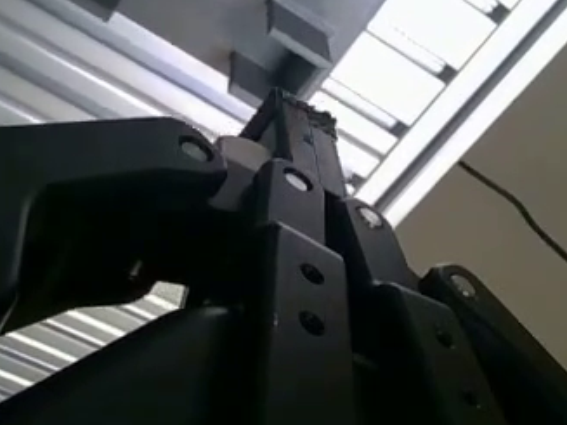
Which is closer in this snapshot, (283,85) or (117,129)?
(117,129)

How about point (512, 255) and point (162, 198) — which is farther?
point (512, 255)

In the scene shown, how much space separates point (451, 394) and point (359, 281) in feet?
0.09

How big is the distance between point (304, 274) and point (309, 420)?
27mm

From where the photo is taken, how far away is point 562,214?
143.1 cm

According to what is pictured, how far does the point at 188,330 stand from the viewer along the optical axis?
83 millimetres

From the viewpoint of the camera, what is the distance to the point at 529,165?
1.36m

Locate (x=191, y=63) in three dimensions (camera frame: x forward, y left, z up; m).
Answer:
(0.346, 0.047, 0.077)

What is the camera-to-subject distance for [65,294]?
9.9cm

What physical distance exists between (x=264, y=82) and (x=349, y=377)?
0.868ft

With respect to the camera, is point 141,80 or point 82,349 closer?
point 141,80

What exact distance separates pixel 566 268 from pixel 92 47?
4.580 ft

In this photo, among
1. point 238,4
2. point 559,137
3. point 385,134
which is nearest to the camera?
point 238,4

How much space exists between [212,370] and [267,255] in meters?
0.02

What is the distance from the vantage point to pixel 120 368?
0.240ft

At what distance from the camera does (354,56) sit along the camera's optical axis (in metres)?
0.35

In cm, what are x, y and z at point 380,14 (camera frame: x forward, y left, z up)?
(33.5, -4.8, 9.8)

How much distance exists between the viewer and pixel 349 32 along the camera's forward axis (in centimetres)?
33.2

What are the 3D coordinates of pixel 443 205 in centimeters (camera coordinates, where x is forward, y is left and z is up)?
(142.1, -32.7, 1.6)

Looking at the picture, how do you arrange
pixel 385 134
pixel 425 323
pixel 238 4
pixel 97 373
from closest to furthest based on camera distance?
pixel 97 373 → pixel 425 323 → pixel 238 4 → pixel 385 134

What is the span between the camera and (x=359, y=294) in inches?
4.18

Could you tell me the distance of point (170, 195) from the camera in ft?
0.33

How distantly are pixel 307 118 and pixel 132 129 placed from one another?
0.193 ft
